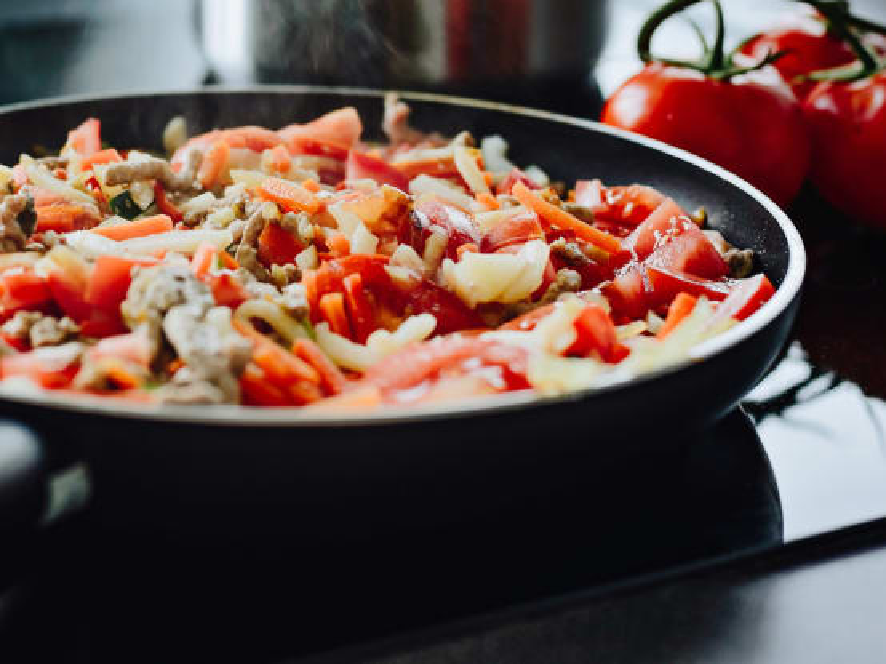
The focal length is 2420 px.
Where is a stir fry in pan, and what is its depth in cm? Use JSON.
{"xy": [280, 266], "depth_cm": 62.5}
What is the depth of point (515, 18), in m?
0.80
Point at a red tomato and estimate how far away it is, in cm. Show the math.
Position in the image: (720, 122)
Edges: (618, 88), (808, 152)
Span in pixels = sqrt((808 - 618)^2 + (152 - 88)^2) = 200 px
True span: about 6.2 cm
Depth = focal length * true span / span in pixels = 2420 * 6.2 / 200 = 75.0 cm
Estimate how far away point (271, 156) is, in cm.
69.5
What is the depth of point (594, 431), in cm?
52.4
